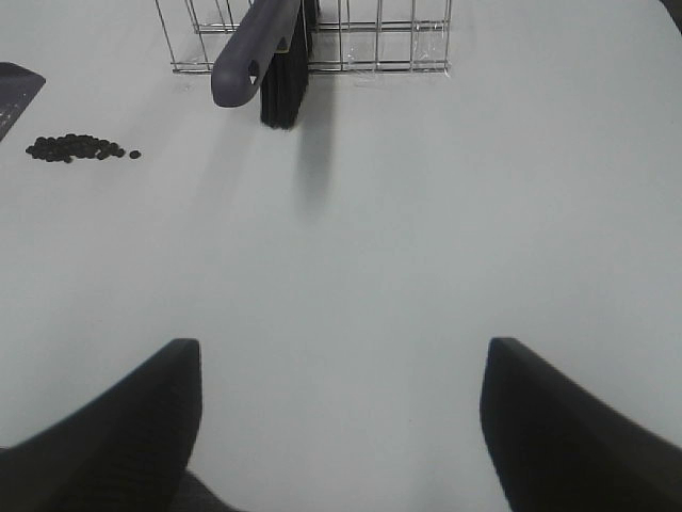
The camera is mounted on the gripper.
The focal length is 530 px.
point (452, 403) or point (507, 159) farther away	point (507, 159)
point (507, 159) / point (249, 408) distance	304 millimeters
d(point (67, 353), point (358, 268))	217 millimeters
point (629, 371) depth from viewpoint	351 millimeters
